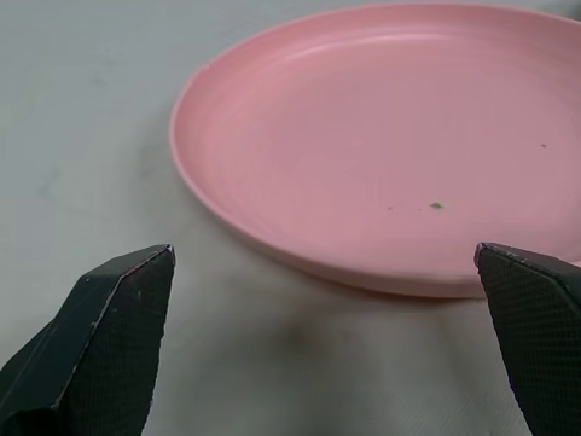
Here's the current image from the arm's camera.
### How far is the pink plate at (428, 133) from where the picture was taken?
7.9in

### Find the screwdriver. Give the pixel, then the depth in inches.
can't see any screwdriver

